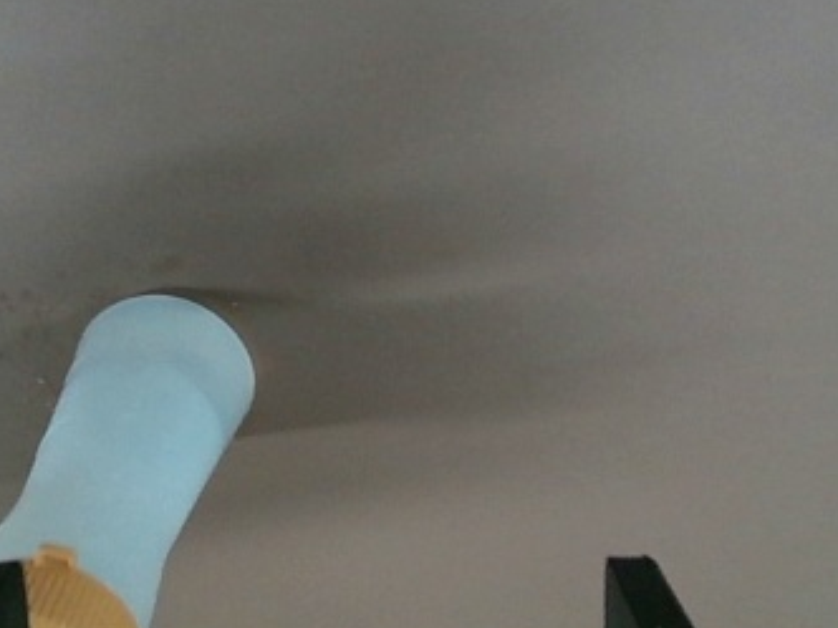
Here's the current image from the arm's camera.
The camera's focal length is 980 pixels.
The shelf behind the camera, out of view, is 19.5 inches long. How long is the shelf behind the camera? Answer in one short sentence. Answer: The shelf is 19.5 inches long.
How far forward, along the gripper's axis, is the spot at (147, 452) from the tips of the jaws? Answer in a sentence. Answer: The fingertips would draw level with the spot at (147, 452) after a forward move of 15.6cm.
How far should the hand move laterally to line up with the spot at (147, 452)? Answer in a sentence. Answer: Compared with the fingertips, the spot at (147, 452) sits off to the side by 6.6cm left.
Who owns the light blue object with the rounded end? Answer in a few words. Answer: Can't tell from the photo.
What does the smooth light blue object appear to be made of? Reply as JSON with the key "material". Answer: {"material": "plastic"}
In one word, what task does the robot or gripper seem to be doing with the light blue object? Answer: Grasping
